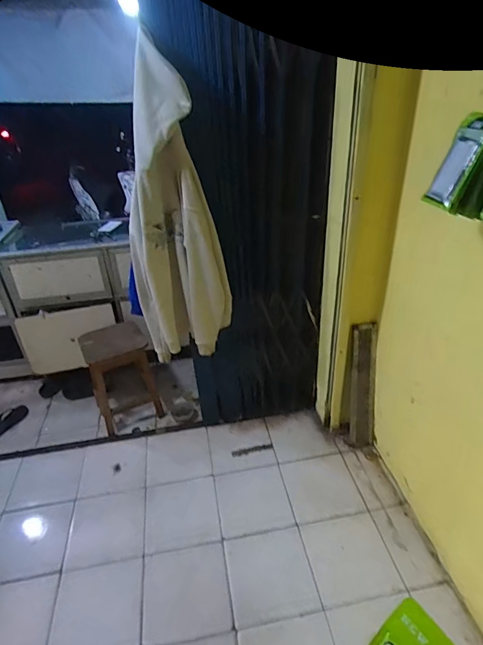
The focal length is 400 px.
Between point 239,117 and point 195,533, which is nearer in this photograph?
point 239,117

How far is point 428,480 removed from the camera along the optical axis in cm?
156.6

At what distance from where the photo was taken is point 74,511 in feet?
5.702

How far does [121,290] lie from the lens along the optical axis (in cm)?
223.9

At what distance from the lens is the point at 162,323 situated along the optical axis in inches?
62.46

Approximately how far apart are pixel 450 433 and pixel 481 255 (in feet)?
2.132

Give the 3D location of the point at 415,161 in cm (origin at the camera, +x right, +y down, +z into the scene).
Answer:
(57.4, -53.2, 133.2)

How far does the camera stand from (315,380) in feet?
6.776

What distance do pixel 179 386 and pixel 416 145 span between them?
65.43 inches

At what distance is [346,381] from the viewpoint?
6.124 ft

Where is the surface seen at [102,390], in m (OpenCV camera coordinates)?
(-0.697, 0.339, 2.014)

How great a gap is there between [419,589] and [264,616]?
552 millimetres

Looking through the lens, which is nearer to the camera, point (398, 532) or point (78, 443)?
point (398, 532)

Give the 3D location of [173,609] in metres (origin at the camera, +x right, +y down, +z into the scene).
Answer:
(-0.234, 0.990, 1.389)

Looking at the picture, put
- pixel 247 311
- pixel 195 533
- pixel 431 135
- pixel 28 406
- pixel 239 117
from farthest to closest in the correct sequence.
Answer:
pixel 28 406
pixel 247 311
pixel 195 533
pixel 239 117
pixel 431 135

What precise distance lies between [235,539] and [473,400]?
3.309 feet

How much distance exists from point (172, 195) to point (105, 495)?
130.8cm

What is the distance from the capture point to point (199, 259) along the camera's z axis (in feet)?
4.986

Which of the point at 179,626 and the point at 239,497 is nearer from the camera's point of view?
the point at 179,626

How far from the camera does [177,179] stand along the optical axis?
4.418ft

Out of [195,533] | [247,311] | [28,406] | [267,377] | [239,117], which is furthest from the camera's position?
[28,406]

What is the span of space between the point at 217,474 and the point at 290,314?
0.810 m

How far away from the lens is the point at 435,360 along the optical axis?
1388 mm
